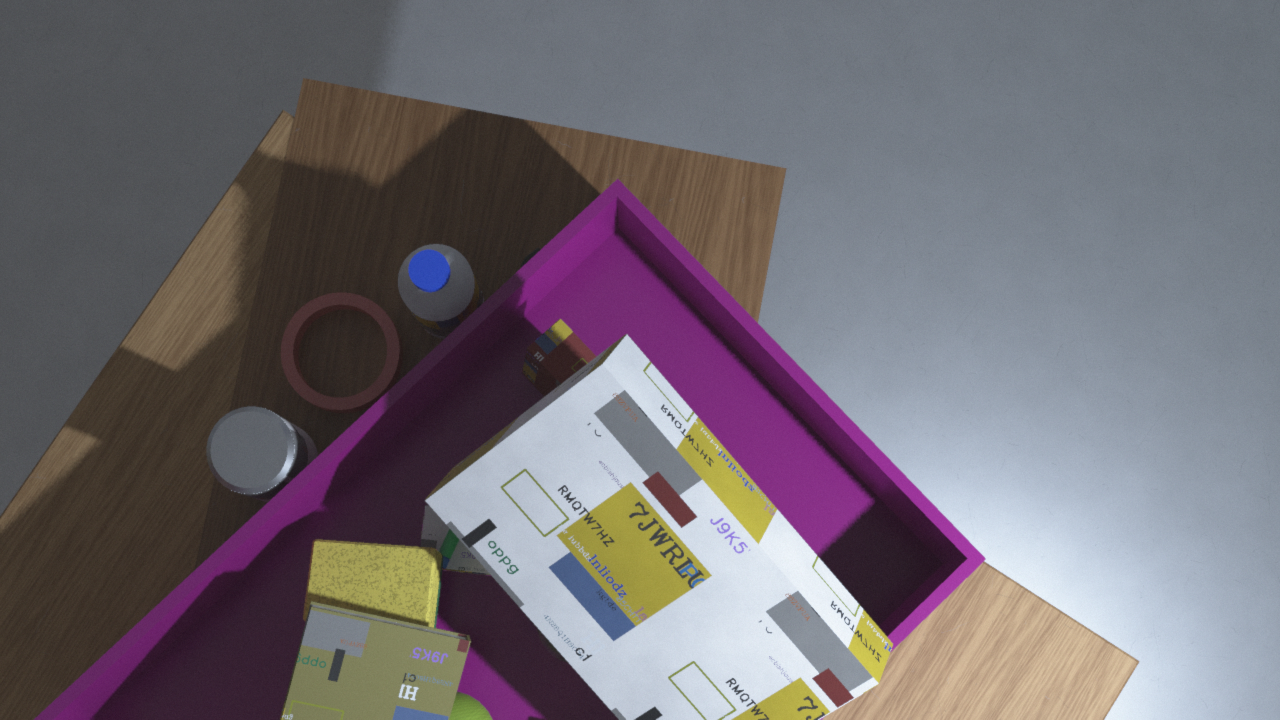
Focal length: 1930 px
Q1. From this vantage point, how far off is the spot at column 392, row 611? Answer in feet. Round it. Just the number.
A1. 5

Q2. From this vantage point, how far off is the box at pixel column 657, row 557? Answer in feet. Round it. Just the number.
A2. 5

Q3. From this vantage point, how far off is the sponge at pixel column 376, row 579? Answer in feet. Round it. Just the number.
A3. 5

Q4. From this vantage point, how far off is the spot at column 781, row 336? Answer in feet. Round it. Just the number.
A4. 7

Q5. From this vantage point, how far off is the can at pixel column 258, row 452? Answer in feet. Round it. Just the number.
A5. 5

